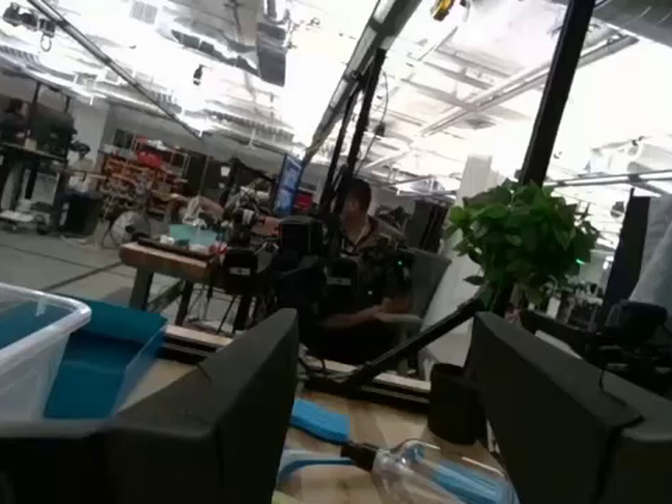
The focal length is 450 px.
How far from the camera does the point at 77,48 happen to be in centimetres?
524.6

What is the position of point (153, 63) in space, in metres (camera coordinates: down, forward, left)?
(-2.183, 5.326, 2.111)

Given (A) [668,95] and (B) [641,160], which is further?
(B) [641,160]

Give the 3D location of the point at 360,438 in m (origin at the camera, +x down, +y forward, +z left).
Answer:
(0.268, 0.647, -0.036)

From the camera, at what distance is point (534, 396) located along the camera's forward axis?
0.249ft

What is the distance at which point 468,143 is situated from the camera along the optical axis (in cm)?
473.6

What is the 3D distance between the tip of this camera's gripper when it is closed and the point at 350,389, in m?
0.73

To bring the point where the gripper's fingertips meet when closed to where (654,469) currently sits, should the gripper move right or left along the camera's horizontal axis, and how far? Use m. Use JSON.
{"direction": "right", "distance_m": 0.022}

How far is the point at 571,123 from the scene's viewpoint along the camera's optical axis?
390.0cm

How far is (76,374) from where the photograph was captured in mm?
495

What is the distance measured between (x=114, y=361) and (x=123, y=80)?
18.238ft

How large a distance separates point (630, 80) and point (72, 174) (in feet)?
17.67

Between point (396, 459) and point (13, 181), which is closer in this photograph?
point (396, 459)

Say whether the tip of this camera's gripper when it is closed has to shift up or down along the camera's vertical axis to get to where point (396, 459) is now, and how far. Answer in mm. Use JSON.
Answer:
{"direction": "down", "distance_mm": 228}

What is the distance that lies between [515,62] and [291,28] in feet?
6.44

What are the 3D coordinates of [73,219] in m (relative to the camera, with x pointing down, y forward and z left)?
(-0.359, 5.034, 2.858)

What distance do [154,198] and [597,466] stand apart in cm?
551.4

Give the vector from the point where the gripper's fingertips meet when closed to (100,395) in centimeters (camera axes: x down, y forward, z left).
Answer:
(13.7, 39.2, 27.2)

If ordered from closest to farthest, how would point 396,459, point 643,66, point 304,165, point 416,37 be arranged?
point 396,459, point 643,66, point 416,37, point 304,165

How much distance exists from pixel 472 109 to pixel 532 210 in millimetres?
4380

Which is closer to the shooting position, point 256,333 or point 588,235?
point 256,333

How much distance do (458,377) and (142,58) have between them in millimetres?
5723

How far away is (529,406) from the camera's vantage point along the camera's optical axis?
7.7cm

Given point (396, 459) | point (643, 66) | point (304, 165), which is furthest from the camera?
point (304, 165)

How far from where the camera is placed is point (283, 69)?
4646mm

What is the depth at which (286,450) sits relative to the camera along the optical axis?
56.6 centimetres

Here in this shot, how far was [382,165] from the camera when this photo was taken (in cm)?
508.4
